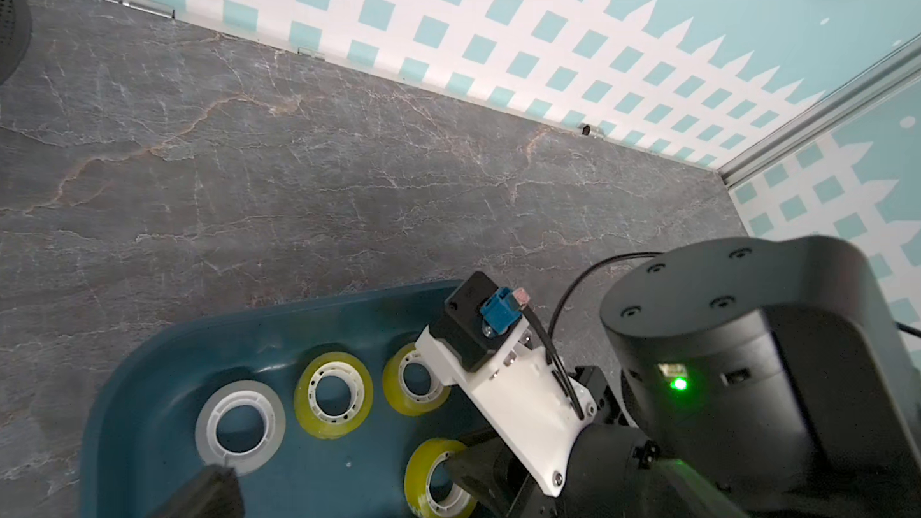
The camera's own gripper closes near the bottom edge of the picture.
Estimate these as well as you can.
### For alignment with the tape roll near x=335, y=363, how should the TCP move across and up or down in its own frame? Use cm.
6.5 cm to the left, then 10.0 cm down.

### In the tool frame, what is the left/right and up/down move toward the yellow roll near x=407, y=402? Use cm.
1.9 cm to the left, then 13.1 cm down.

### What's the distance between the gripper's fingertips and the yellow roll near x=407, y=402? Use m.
0.203 m.

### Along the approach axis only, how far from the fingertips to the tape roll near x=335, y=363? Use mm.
155 mm.

